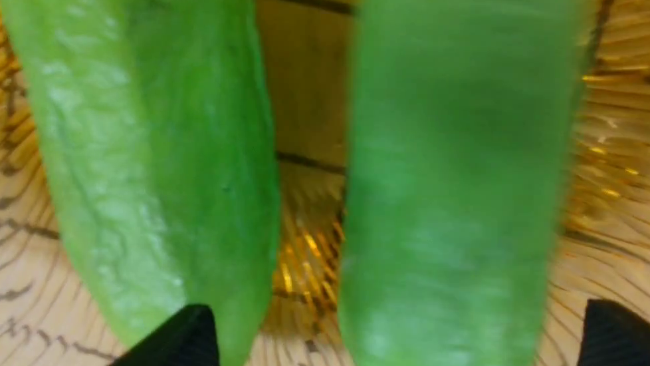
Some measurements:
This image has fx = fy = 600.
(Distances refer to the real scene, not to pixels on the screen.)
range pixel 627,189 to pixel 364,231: 6.9 cm
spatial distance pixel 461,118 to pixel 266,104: 4.5 cm
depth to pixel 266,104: 12.8 cm
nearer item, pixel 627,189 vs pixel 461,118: pixel 461,118
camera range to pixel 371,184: 11.1 cm
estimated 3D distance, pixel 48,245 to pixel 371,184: 11.6 cm
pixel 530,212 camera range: 10.3 cm
